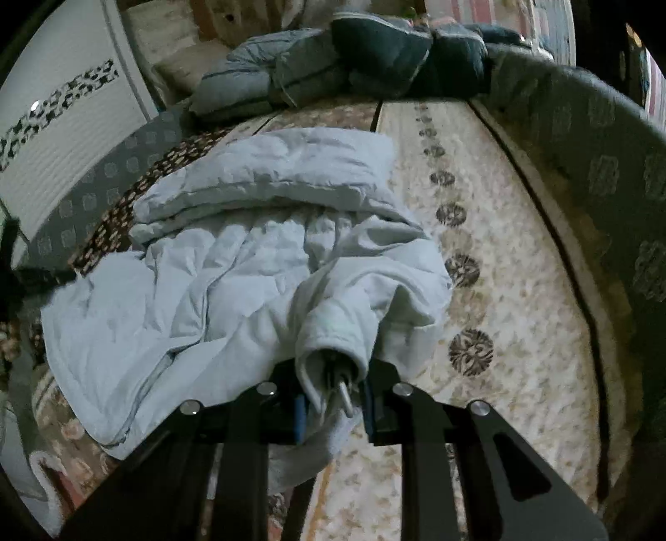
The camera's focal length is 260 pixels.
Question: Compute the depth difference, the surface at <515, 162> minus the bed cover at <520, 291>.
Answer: Around 5.4 in

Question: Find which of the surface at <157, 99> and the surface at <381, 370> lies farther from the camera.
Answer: The surface at <157, 99>

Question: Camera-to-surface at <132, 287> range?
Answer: Around 11.2 in

